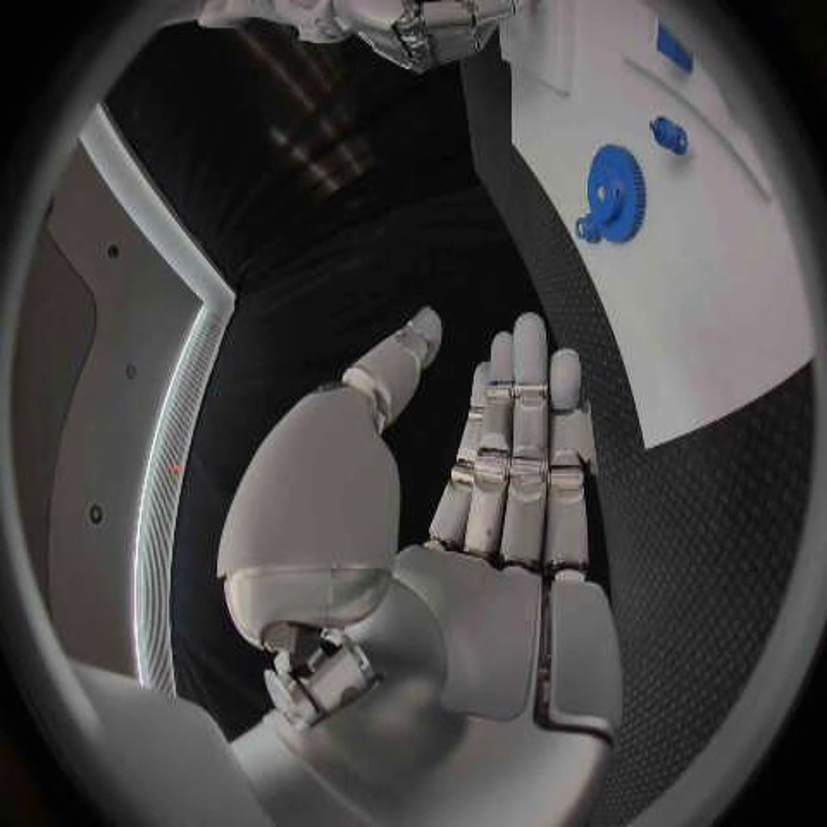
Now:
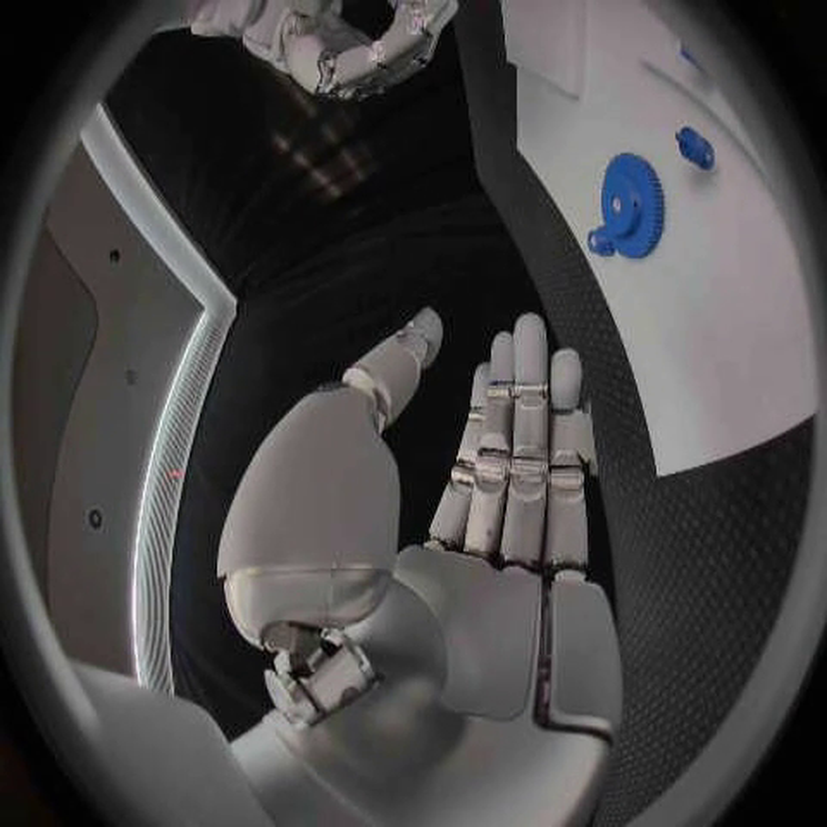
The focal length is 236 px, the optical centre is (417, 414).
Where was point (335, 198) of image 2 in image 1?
[332, 192]
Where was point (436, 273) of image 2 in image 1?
[434, 265]
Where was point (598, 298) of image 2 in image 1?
[587, 284]
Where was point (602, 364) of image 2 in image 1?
[592, 346]
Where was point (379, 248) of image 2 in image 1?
[377, 242]
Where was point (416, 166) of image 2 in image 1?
[413, 160]
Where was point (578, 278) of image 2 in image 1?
[568, 265]
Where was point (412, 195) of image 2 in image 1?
[410, 189]
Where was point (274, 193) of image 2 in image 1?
[273, 188]
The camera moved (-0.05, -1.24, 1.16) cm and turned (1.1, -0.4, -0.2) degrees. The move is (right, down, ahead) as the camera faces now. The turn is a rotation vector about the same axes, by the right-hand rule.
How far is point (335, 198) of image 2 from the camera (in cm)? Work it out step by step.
In image 1: (332, 192)
Lens distortion: too large to triangulate
Depth by eye ~ 101.4 cm
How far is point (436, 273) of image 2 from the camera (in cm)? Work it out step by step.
In image 1: (434, 265)
Lens distortion: too large to triangulate
Depth by eye ~ 91.5 cm
